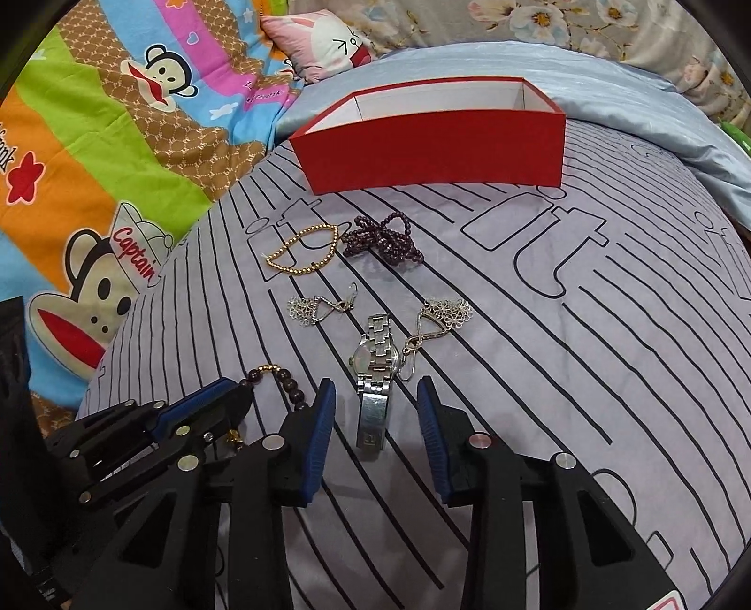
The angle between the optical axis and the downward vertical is 40 deg.
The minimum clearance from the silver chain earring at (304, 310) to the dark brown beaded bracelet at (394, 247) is 2.1 cm.
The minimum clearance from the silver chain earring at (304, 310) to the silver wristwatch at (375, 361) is 2.2 cm.
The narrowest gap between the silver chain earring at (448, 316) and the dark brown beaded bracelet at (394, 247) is 2.8 cm.
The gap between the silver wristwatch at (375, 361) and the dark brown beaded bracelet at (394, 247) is 4.1 cm.
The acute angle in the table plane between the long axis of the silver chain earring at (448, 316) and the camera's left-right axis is 38 deg.
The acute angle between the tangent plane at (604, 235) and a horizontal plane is 0 deg.
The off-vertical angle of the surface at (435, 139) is 1 deg.
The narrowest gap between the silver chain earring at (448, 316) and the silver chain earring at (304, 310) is 4.0 cm.
